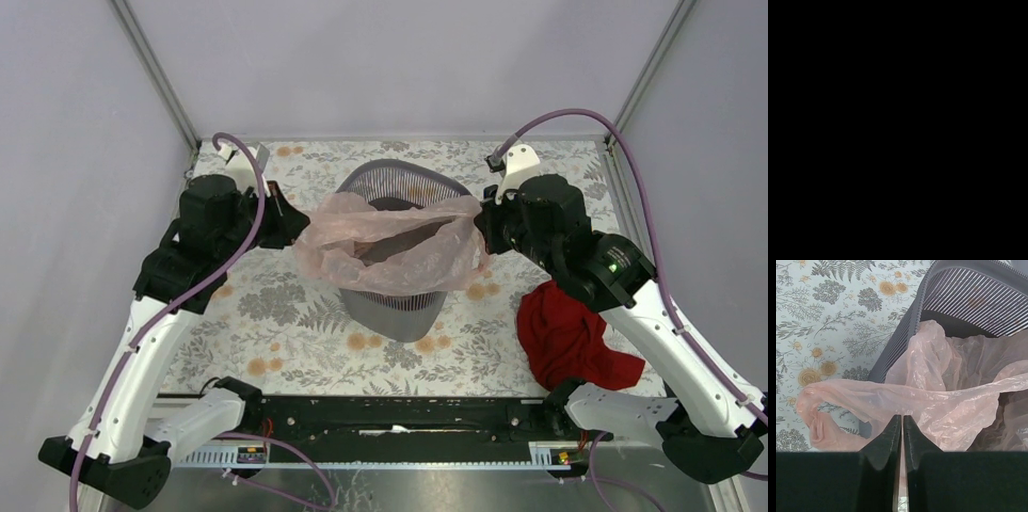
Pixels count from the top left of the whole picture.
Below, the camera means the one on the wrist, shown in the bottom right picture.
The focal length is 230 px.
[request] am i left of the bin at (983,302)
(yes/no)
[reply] Yes
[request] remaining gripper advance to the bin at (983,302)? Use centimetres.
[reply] 20.6
